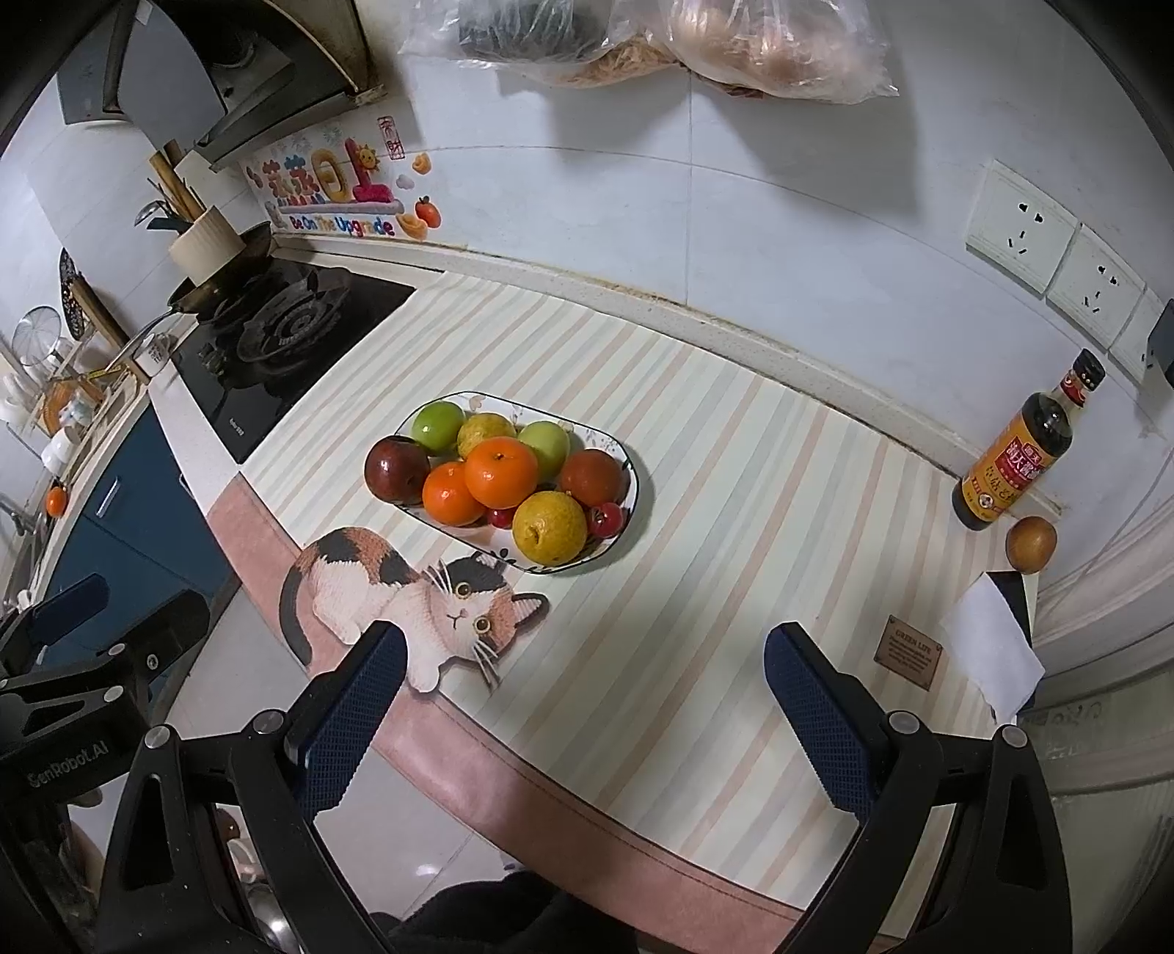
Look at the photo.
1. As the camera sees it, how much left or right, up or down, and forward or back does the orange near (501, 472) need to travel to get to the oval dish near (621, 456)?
0.101 m right, 0.019 m up, 0.066 m forward
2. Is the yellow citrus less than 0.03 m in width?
No
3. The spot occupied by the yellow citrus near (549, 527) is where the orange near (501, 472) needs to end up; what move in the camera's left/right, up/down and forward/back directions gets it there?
0.039 m right, 0.043 m down, 0.010 m back
